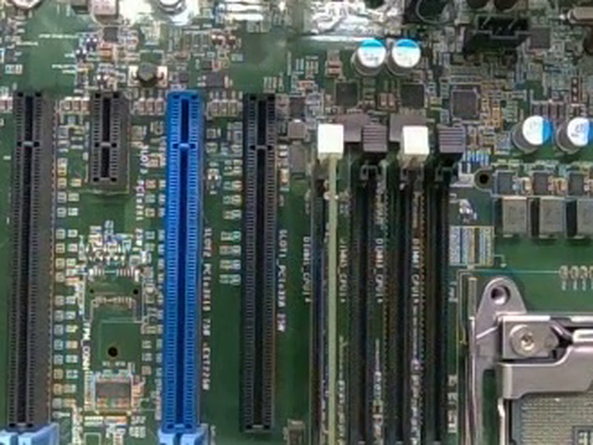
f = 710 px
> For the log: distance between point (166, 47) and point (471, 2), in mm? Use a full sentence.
The actual distance between point (166, 47) and point (471, 2) is close to 87 mm.
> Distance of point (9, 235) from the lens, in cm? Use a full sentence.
Along the camera's viewing axis, point (9, 235) is 19.6 cm out.
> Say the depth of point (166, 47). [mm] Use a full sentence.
The camera sees point (166, 47) at a depth of 203 mm.
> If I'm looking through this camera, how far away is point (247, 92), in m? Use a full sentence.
From the lens, point (247, 92) is about 0.202 m away.
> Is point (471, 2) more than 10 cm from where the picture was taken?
yep
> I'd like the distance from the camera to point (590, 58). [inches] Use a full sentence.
From the lens, point (590, 58) is about 8.1 in away.
